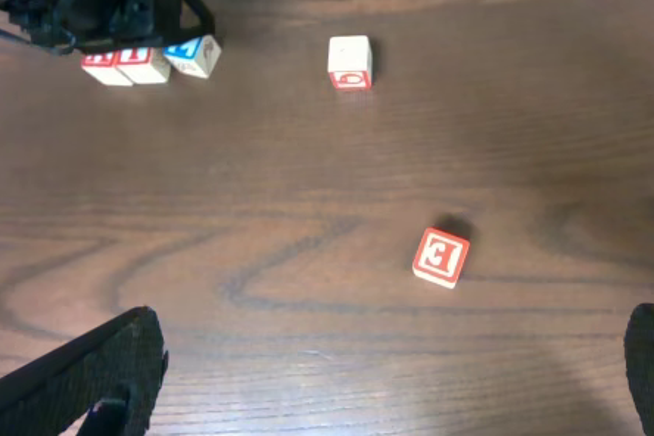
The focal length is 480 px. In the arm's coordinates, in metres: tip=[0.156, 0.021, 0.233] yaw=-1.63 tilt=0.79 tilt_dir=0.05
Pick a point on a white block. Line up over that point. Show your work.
White block: at (193, 55)
Spot straight below the gripper: (428, 347)
Error right in the picture: about -0.180 m
Error up in the picture: about 0.219 m
Picture right, in the arm's axes = (cos(yaw), sin(yaw)) = (cos(-1.63), sin(-1.63)) = (-0.059, -0.998)
Picture up, in the arm's axes = (-sin(yaw), cos(yaw)) = (0.998, -0.059)
Move = error right * picture right + error up * picture up = -0.180 * (-0.059, -0.998) + 0.219 * (0.998, -0.059) = (0.229, 0.167) m
Target = tip + move = (0.156, 0.021) + (0.229, 0.167) = (0.385, 0.188) m
Length of the move = sqrt(0.229^2 + 0.167^2) = 0.283 m
Lined up already (within 0.02 m)? 0.283 >= 0.02, so no
